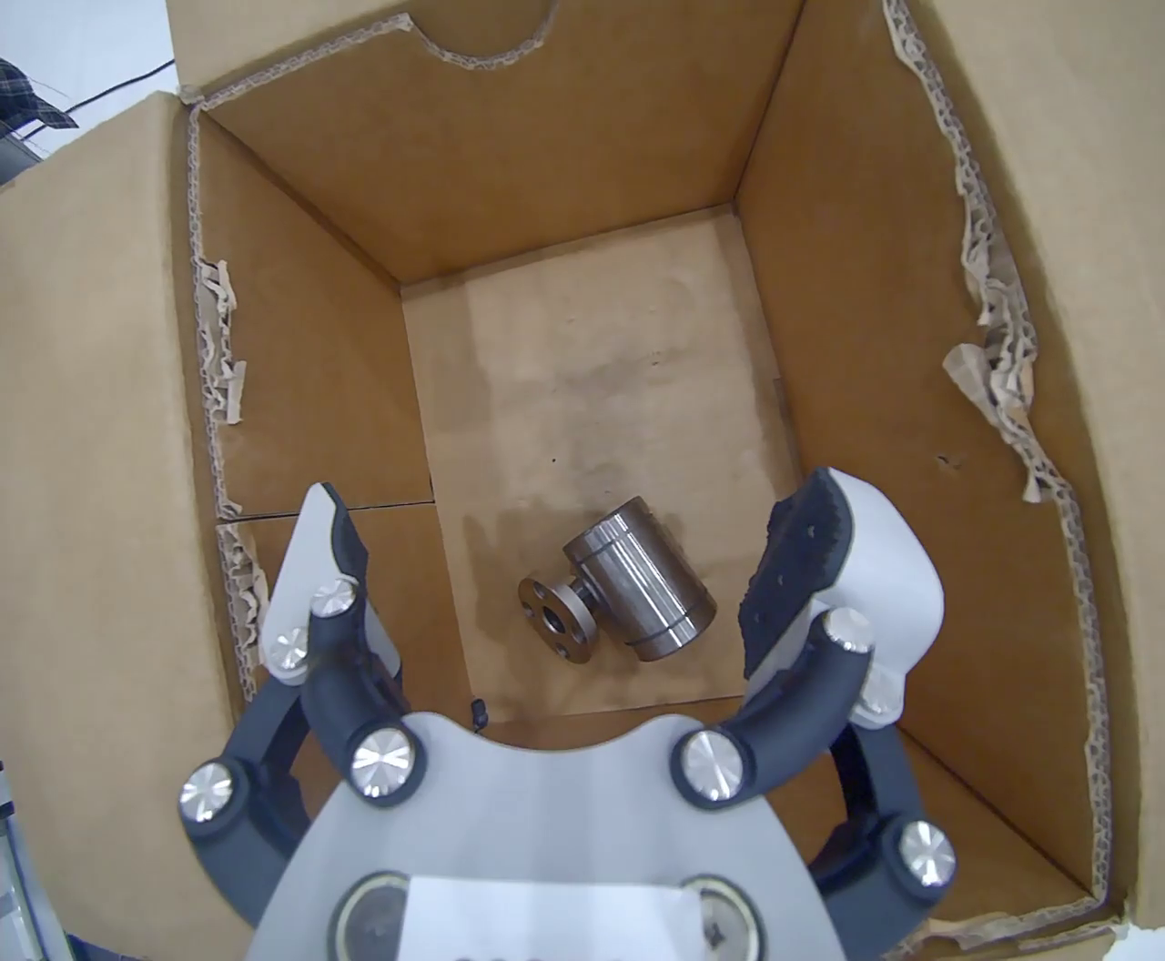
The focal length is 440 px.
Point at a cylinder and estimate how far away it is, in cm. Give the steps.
Location: (629, 561)
Edge pixels: (599, 520), (686, 644)
Span in pixels = sqrt((686 - 599)**2 + (644 - 520)**2) = 151 px
Real span ~ 7.2 cm
Depth = focal length * real span / span in pixels = 440 * 7.2 / 151 = 21.0 cm
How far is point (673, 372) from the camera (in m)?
0.258
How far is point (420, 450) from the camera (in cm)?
27.2
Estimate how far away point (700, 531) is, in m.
0.253
